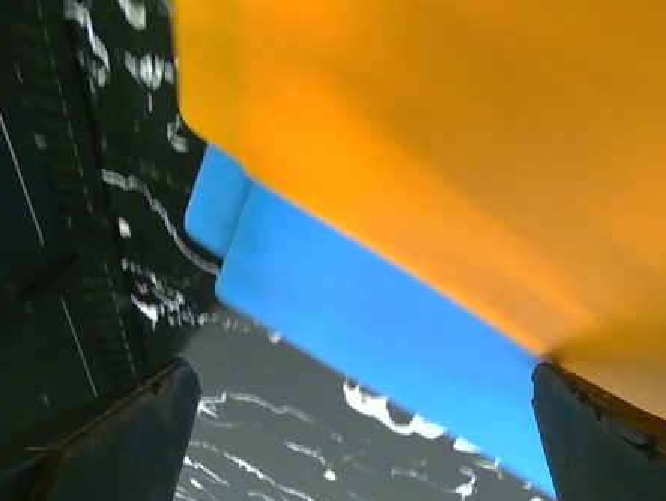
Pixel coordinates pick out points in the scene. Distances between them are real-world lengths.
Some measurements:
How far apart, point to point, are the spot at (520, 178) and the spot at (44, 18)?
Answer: 12.7 centimetres
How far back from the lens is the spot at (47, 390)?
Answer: 19.2 centimetres
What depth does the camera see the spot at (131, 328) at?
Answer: 22.6 centimetres
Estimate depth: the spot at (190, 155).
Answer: 16.8 centimetres
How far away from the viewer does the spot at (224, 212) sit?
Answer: 17.2 centimetres
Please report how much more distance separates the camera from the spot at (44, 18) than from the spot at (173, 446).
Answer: 2.8 centimetres
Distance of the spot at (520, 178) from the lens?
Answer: 11.9 centimetres
